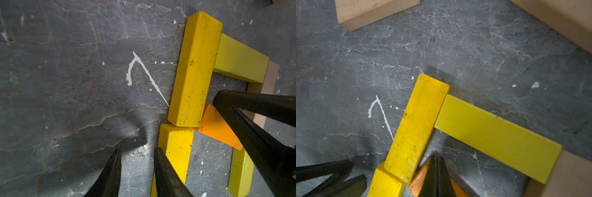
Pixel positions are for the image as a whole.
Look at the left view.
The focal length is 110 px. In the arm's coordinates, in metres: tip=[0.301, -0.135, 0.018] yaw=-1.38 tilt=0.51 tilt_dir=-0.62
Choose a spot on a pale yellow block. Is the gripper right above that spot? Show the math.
Pale yellow block: at (240, 61)
Going straight down, the gripper lands at: (135, 152)
Offset right in the image ≈ 0.107 m
Offset up in the image ≈ 0.078 m
Image right, in the arm's axes = (cos(yaw), sin(yaw)) = (cos(-1.38), sin(-1.38)) = (0.190, -0.982)
Image up, in the arm's axes = (-sin(yaw), cos(yaw)) = (0.982, 0.190)
Move = offset right × image right + offset up × image up = 0.107 × (0.190, -0.982) + 0.078 × (0.982, 0.190) = (0.097, -0.090) m
New position = tip + move = (0.301, -0.135) + (0.097, -0.090) = (0.398, -0.225) m
Distance to move = √(0.097² + (-0.090)²) = 0.132 m
Lined up (within 0.02 m)? 0.132 ≥ 0.02, so no
